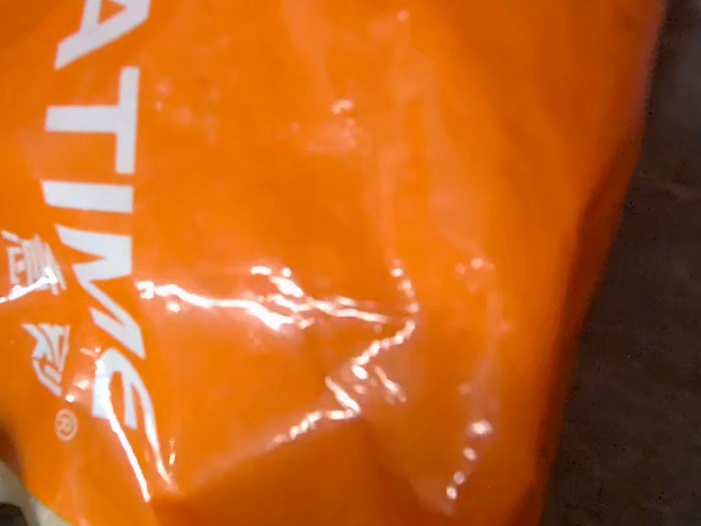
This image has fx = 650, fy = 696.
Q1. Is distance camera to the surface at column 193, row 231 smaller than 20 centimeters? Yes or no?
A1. yes

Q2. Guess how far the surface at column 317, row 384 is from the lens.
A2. 8 centimeters

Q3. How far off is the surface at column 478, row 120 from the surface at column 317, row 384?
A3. 3 centimeters

